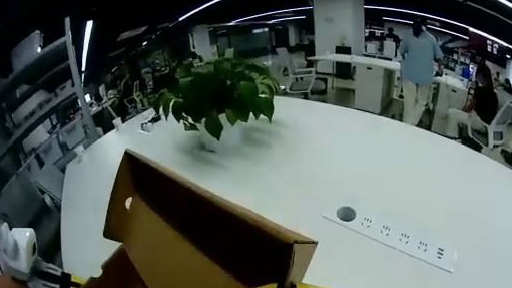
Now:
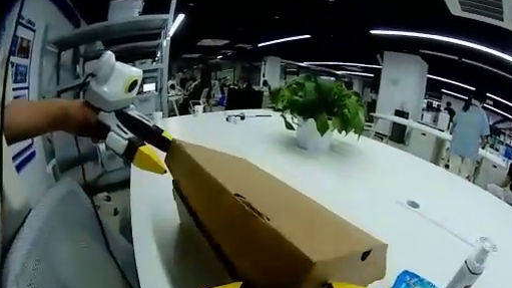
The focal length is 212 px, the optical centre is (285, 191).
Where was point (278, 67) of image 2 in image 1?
[206, 34]
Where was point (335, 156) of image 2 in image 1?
[250, 148]
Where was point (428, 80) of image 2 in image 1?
[365, 11]
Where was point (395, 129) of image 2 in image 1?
[339, 67]
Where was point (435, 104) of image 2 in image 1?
[378, 33]
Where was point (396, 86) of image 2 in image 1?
[331, 24]
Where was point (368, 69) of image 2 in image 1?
[299, 12]
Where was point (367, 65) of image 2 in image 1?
[298, 8]
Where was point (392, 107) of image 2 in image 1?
[331, 46]
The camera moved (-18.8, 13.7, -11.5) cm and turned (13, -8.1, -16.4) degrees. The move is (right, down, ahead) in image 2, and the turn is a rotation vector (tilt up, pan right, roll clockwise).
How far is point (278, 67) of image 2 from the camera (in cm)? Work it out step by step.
Same point in image 1: (206, 34)
Lens distortion: too large to triangulate
Estimated depth ≈ 567.4 cm
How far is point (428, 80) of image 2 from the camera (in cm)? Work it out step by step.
Same point in image 1: (365, 11)
Lens distortion: too large to triangulate
Estimated depth ≈ 460.2 cm
